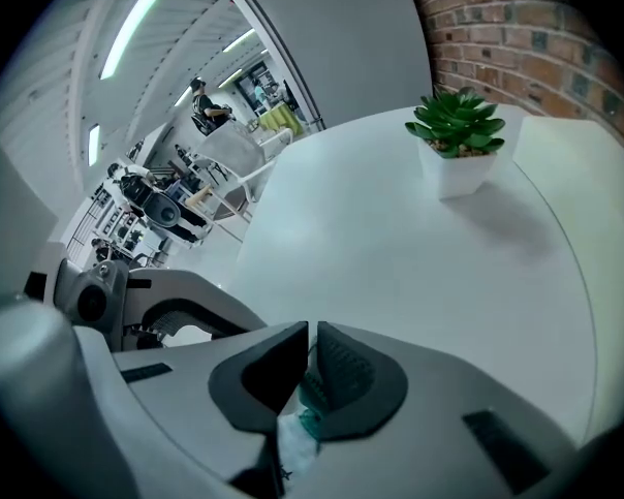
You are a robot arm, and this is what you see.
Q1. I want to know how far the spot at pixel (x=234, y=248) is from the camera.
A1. Roughly 176.5 cm from the viewpoint.

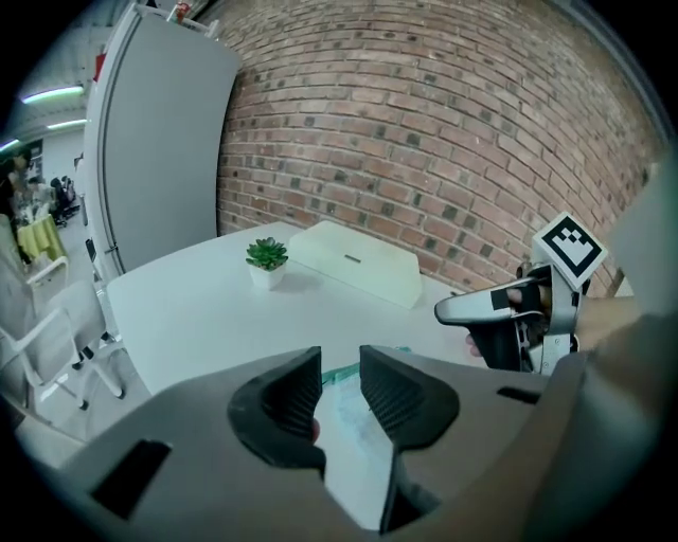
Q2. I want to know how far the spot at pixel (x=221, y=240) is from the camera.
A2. Roughly 38.4 cm from the viewpoint.

